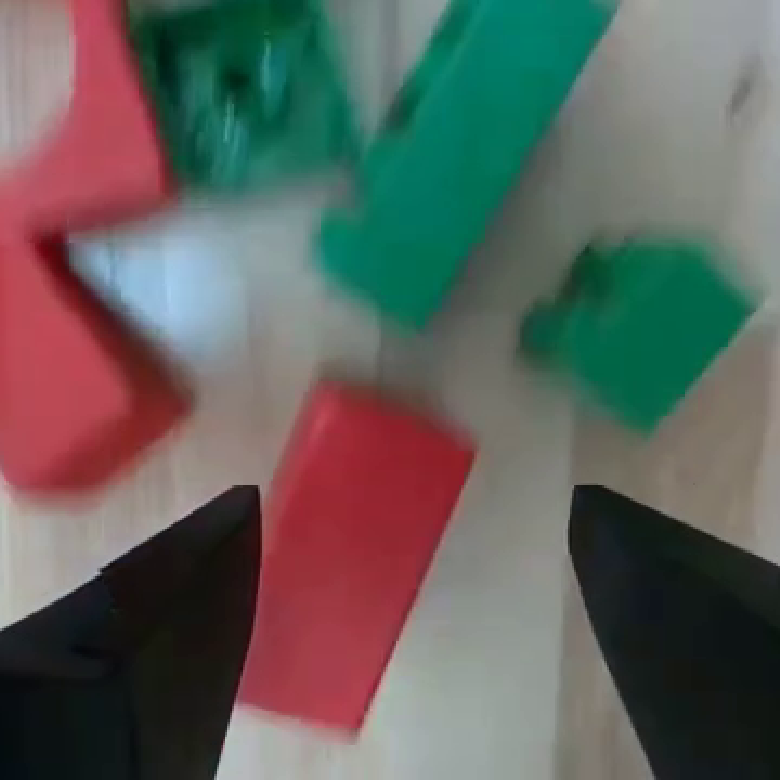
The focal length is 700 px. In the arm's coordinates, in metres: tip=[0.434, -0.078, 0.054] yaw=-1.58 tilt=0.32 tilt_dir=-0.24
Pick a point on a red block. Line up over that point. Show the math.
Red block: pixel (347, 540)
Going straight down, the gripper lands at: (408, 506)
Offset right in the picture ≈ -0.010 m
Offset up in the picture ≈ -0.005 m
Picture right, in the arm's axes = (cos(yaw), sin(yaw)) = (cos(-1.58), sin(-1.58)) = (-0.009, -1.000)
Picture up, in the arm's axes = (-sin(yaw), cos(yaw)) = (1.000, -0.009)
Move = offset right · picture right + offset up · picture up = -0.010 · (-0.009, -1.000) + (-0.005) · (1.000, -0.009) = (-0.005, 0.010) m
Goal = tip + move = (0.434, -0.078) + (-0.005, 0.010) = (0.429, -0.068) m
Length of the move = √((-0.005)² + 0.010²) = 0.011 m
Lined up before moving (within 0.02 m)? 0.011 < 0.02, so yes
